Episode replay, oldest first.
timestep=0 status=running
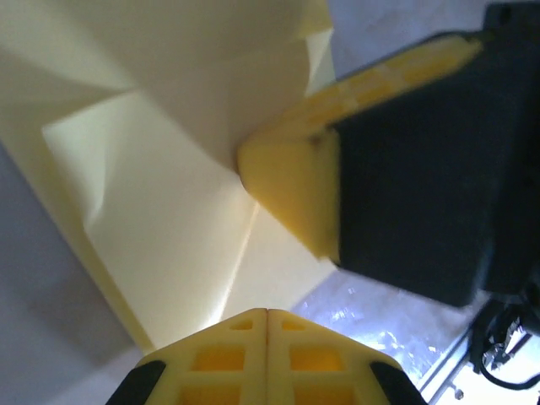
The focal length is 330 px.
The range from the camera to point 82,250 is 8 cm.
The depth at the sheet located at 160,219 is 9 cm.
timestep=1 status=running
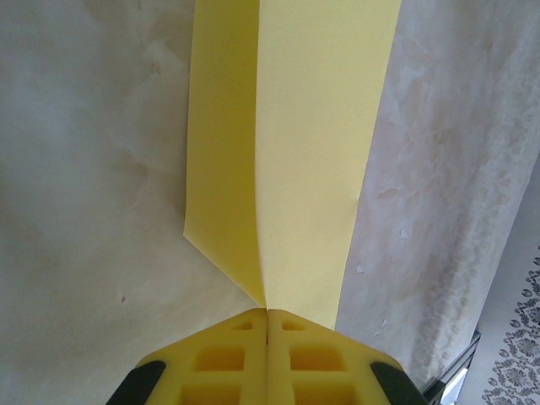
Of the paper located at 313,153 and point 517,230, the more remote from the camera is point 517,230.
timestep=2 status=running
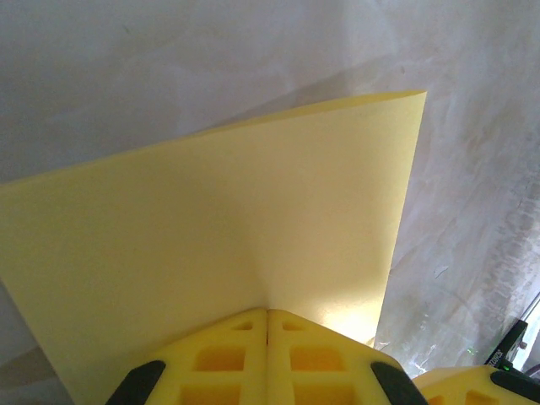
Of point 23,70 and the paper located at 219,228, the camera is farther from the paper located at 219,228.
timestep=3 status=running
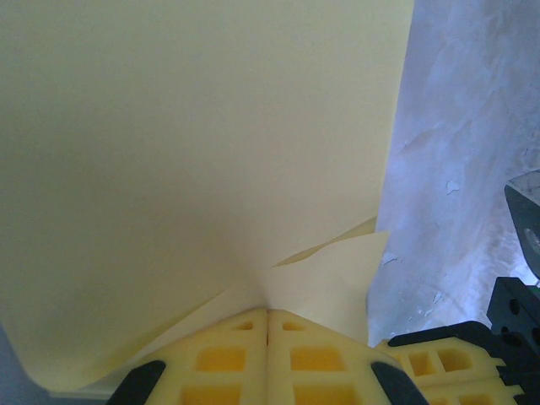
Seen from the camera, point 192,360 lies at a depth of 7 cm.
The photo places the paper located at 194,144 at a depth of 6 cm.
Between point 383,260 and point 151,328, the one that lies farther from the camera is point 383,260.
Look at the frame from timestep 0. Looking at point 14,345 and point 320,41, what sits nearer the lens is point 14,345.
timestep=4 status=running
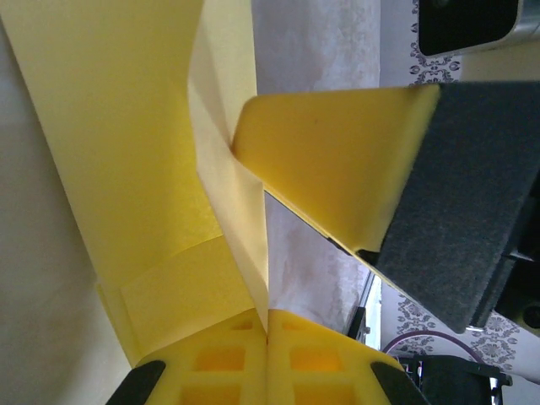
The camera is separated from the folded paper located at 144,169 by 9 cm.
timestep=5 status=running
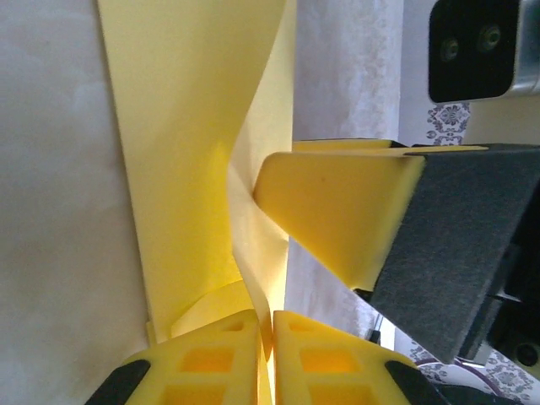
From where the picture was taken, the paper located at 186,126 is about 10 cm away.
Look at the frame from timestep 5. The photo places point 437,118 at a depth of 53 cm.
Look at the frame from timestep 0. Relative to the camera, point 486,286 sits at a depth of 8 cm.
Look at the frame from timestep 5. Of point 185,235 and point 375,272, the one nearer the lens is point 375,272.
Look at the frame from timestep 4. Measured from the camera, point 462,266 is 7 cm away.
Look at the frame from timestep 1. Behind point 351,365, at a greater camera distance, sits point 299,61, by 4 cm.
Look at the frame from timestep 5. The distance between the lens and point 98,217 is 8 cm.
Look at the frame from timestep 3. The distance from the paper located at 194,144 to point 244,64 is 2 cm.
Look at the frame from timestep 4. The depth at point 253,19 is 15 cm.
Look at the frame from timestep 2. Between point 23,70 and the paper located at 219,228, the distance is 4 cm.
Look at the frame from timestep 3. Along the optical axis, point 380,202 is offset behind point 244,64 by 5 cm.
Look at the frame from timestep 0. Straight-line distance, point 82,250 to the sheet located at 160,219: 2 cm.
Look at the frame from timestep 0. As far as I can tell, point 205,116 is 9 cm from the camera.
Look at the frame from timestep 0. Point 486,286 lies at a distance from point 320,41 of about 9 cm.
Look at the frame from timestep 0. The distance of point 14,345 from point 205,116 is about 7 cm.
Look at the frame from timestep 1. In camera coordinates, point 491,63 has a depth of 25 cm.
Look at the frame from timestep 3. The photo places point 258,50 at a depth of 7 cm.
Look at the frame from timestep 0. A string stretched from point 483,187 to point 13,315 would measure 10 cm.
